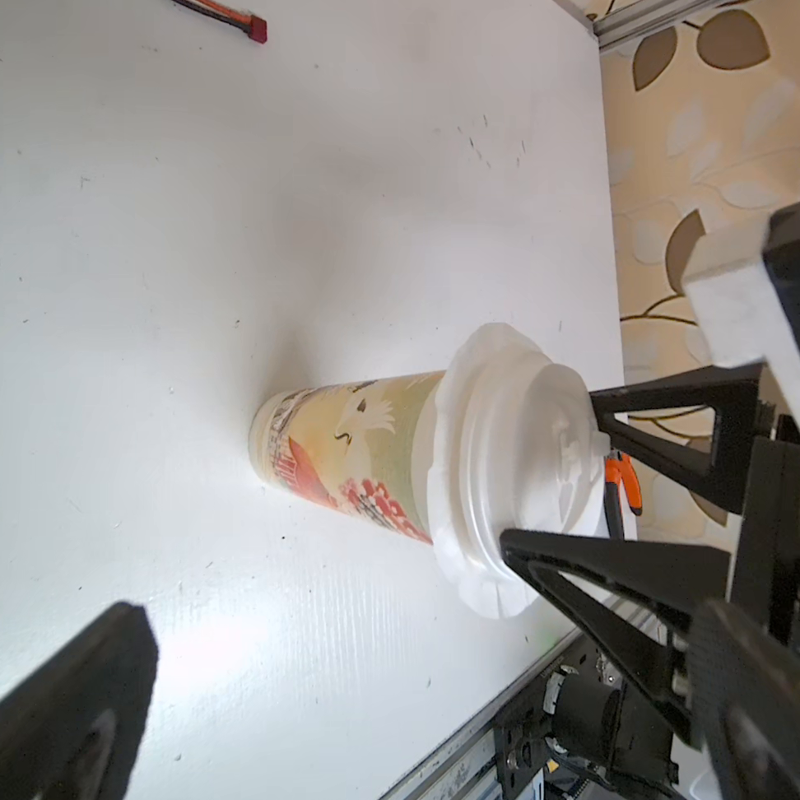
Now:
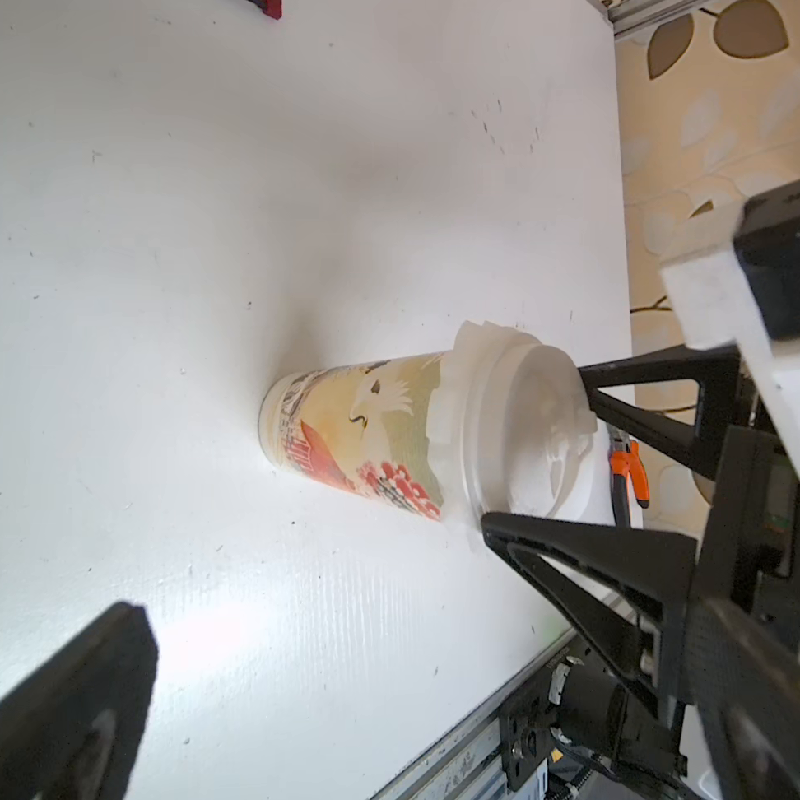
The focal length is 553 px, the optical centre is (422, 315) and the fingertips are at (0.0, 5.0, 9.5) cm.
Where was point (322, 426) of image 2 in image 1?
[308, 443]
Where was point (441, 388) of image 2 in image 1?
[432, 407]
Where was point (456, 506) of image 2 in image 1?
[445, 522]
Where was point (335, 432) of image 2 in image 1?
[320, 449]
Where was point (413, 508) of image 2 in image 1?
[391, 525]
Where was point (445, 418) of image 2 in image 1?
[439, 437]
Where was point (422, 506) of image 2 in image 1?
[400, 524]
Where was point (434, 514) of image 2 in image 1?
[412, 532]
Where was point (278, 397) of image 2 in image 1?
[268, 414]
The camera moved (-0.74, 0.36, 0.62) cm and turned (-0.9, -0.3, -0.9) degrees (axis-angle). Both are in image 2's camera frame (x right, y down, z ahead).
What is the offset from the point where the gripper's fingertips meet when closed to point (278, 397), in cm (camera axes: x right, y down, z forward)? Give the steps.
Match in image 1: (268, 414)
Lens distortion: small
Corrected for the turn = (268, 414) rotated by (0.9, 0.3, 0.9) degrees = (270, 403)
Disparity in x = 270 - 278 = -8 px, too small to triangulate
Estimated depth ≈ 32.3 cm
Right of the camera ≈ -8.4 cm
Down from the camera ≈ 4.5 cm
From the fingertips = (right, down, depth) - fingertips = (-8.4, 4.5, 32.3) - (0.0, 5.0, 9.5) = (-8.4, -0.5, 22.8) cm
Between the fingers? no
